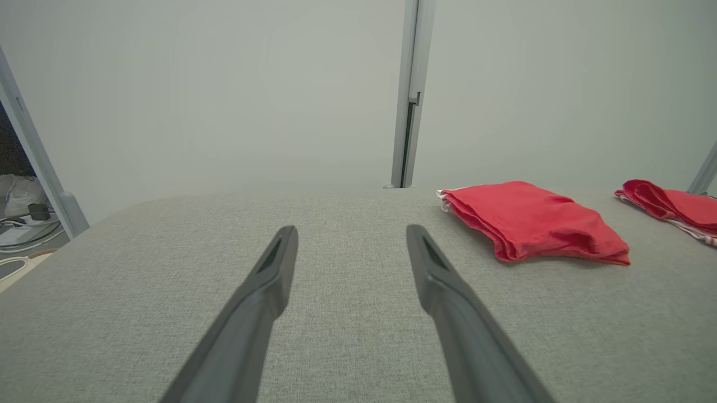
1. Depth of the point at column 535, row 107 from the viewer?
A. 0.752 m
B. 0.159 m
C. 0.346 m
A.
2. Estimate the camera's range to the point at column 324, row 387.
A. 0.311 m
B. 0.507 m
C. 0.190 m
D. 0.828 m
C.
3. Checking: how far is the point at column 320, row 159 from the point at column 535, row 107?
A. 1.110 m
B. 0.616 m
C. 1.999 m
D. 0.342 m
B.
